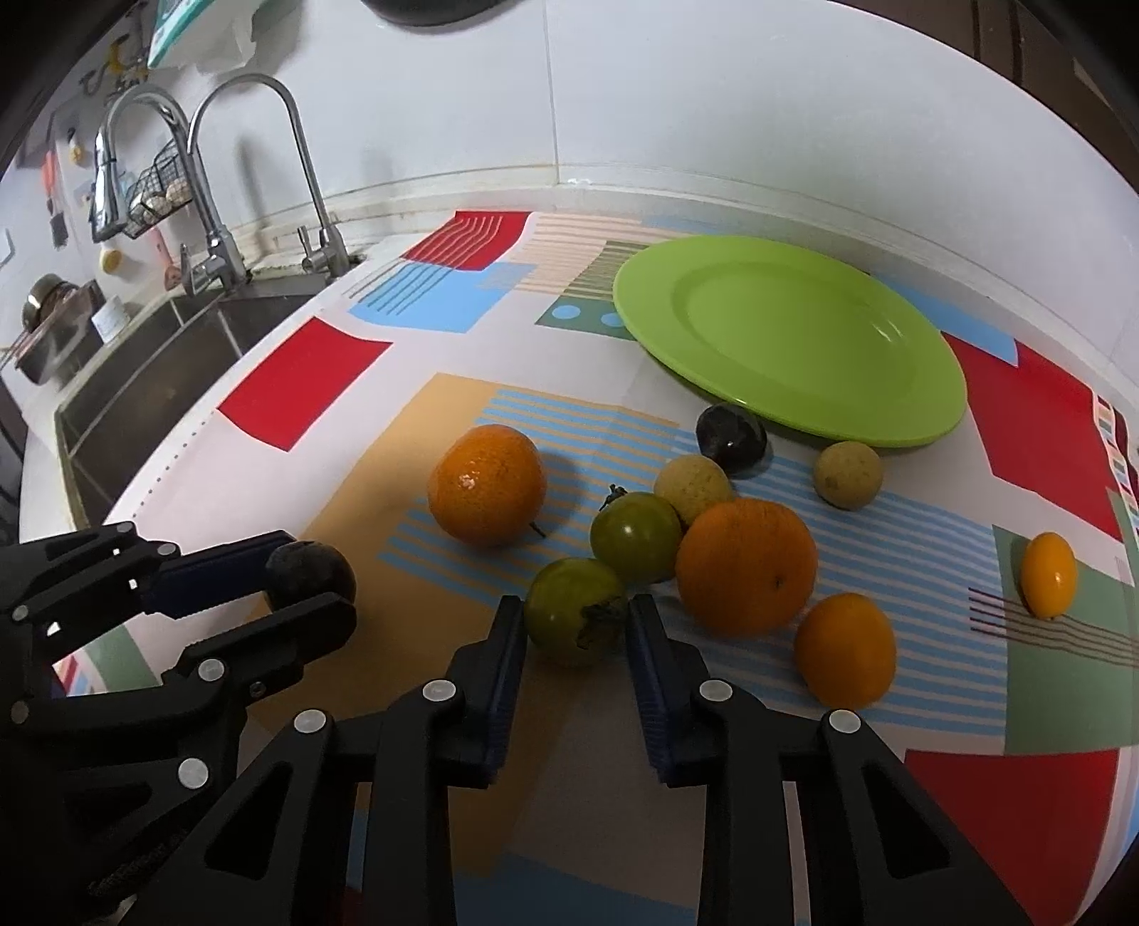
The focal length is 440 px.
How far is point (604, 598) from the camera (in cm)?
10.8
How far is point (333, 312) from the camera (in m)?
0.26
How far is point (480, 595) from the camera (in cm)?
14.0
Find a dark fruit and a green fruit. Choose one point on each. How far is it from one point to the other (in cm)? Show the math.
Dark fruit: pixel (730, 437), depth ≈ 15.1 cm
Green fruit: pixel (575, 618), depth ≈ 10.6 cm
Gap in the image plane ≈ 7.6 cm
Depth gap = 15.1 - 10.6 = 4.5 cm
Straight-line distance = sqrt(gap in the image plane^2 + depth gap^2) = sqrt(7.6^2 + 4.5^2) = 8.8 cm
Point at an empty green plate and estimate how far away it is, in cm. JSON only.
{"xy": [784, 342], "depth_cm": 21.4}
